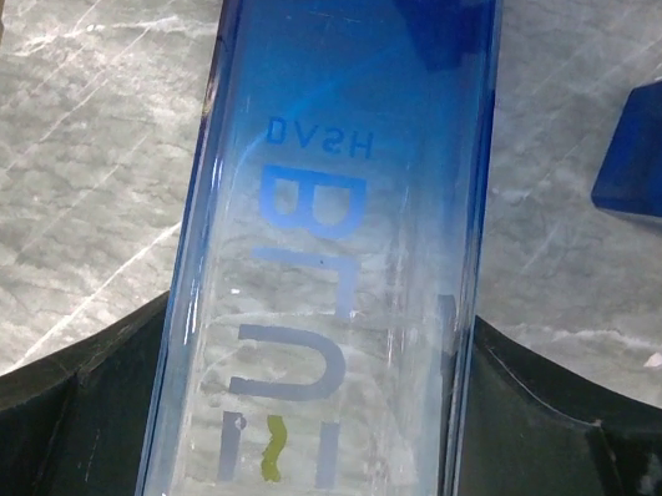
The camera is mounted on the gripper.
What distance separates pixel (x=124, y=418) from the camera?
100 millimeters
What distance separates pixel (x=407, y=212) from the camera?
105 millimeters
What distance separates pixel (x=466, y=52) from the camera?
108 millimeters
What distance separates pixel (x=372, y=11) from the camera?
107 millimeters
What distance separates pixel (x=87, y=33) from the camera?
254 millimeters
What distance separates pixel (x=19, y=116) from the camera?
260 millimeters
